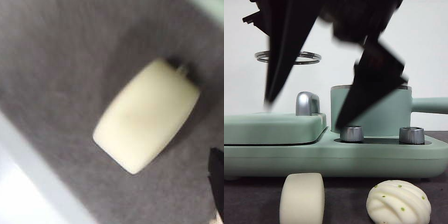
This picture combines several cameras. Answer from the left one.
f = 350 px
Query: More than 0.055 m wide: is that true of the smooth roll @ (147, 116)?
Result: No
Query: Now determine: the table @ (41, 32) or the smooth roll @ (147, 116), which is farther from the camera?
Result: The table
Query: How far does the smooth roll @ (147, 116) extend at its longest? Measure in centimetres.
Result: 6.9 cm
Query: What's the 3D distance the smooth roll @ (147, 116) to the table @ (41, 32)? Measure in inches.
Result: 4.1 in
